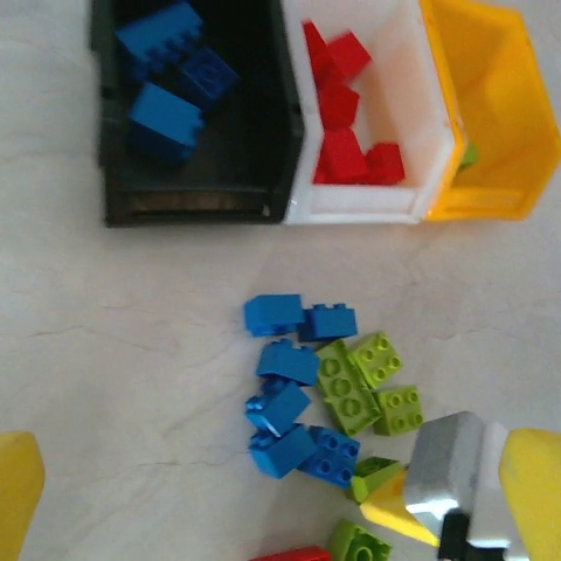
Q1. Where would you grab the black bin at (x=193, y=205), its left or right side, to pull it out toward the nearest side edge of the image?
A1. Left

Q2. Sharing only one half of the picture, right or left, which half would mostly leave out the black bin at (x=193, y=205)?
A2. Right

